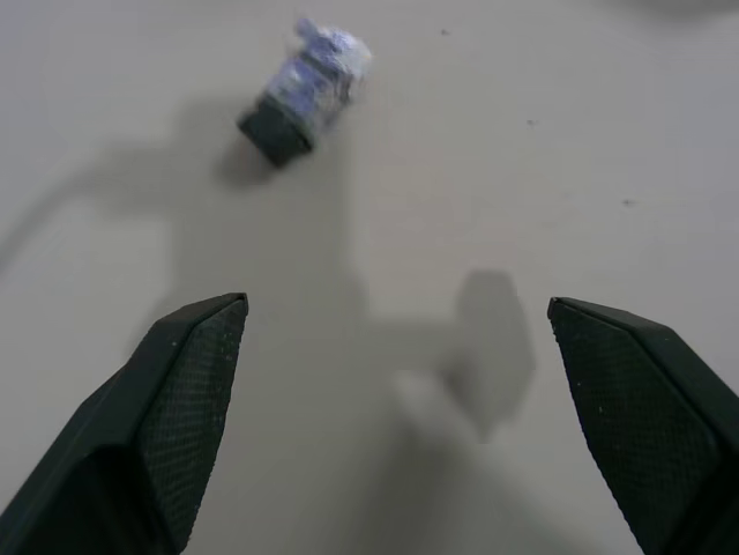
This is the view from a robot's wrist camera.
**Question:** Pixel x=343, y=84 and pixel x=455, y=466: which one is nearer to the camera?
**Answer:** The nearer one is pixel x=455, y=466.

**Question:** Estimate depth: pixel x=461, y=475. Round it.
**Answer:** Depth: 12 cm.

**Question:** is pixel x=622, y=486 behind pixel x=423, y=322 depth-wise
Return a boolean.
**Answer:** False

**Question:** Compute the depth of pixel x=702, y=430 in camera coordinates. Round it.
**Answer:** Close to 6 cm.

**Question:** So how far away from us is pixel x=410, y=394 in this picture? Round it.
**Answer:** Close to 13 cm.

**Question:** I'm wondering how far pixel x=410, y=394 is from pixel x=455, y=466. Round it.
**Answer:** Best guess: 2 cm.

